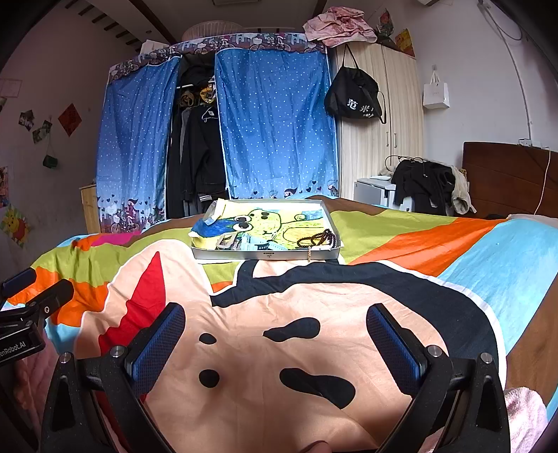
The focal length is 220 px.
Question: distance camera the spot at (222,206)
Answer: 25.9in.

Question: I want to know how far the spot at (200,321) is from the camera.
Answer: 13.4in.

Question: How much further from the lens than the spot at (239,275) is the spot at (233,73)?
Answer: 23.0in.

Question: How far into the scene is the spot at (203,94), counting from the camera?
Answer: 44.2in.

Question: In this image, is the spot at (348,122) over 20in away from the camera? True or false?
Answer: True.

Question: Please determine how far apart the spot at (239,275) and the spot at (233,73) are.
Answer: 46.8in.

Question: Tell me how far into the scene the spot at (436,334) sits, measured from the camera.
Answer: 7.8in.

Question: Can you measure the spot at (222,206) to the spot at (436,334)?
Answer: 24.7in.

